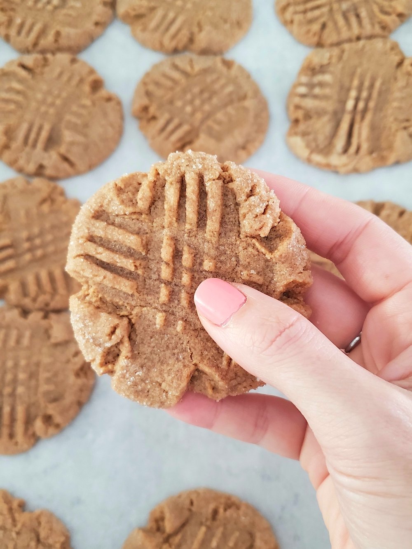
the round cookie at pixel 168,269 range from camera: 7.1 inches
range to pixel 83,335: 7.2 inches
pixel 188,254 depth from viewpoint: 7.1 inches
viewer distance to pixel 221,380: 7.3 inches
